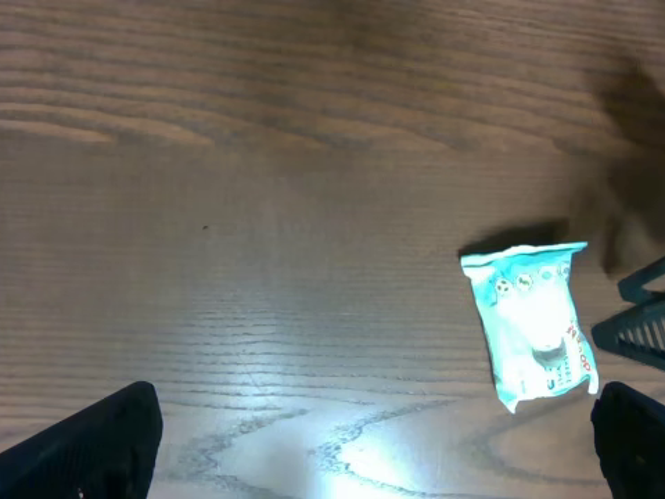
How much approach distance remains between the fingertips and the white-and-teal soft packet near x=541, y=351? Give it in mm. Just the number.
185

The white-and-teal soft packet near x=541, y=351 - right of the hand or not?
Yes

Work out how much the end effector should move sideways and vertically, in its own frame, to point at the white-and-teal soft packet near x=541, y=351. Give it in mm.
119 to the right; 133 down

